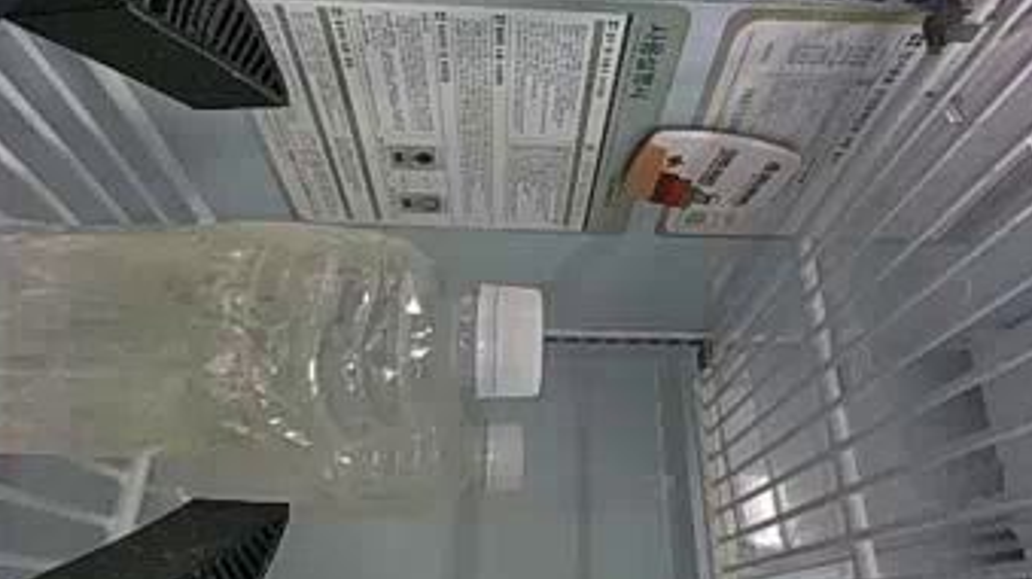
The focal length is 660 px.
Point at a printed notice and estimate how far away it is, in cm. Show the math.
Location: (442, 126)
Endpoints: (286, 109), (608, 122)
Span in pixels = sqrt((608 - 286)^2 + (122 - 109)^2) = 322 px
Actual span ≈ 12.6 cm
Depth = focal length * actual span / span in pixels = 660 * 12.6 / 322 = 25.8 cm
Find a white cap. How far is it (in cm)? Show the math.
Location: (509, 306)
Endpoints: (507, 398), (512, 289)
Span in pixels = sqrt((512 - 507)^2 + (398 - 289)^2) = 109 px
Actual span ≈ 2.9 cm
Depth = focal length * actual span / span in pixels = 660 * 2.9 / 109 = 17.6 cm
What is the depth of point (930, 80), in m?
0.21
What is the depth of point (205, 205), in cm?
30.2
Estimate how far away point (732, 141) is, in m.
0.26
